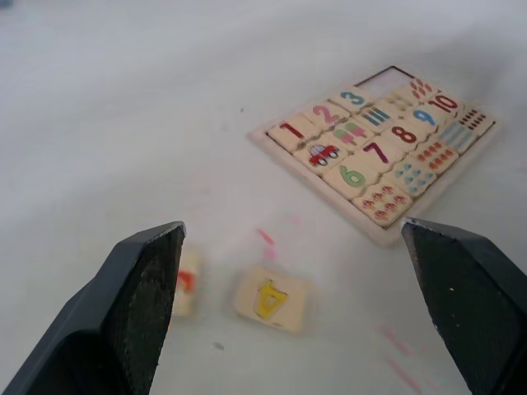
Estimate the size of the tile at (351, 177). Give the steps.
Real size ≈ 2.7 cm
Opposite edges: (340, 162), (362, 191)
Size in pixels = sqrt((362 - 340)^2 + (191 - 162)^2) = 36 px
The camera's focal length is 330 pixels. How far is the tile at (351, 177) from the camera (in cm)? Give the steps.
Depth = focal length * real size / size in pixels = 330 * 2.7 / 36 = 24.8 cm
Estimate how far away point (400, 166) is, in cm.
23.8
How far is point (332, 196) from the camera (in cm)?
21.5
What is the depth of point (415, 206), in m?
0.220
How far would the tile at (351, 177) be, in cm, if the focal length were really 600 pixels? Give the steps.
Depth = focal length * real size / size in pixels = 600 * 2.7 / 36 = 45.0 cm
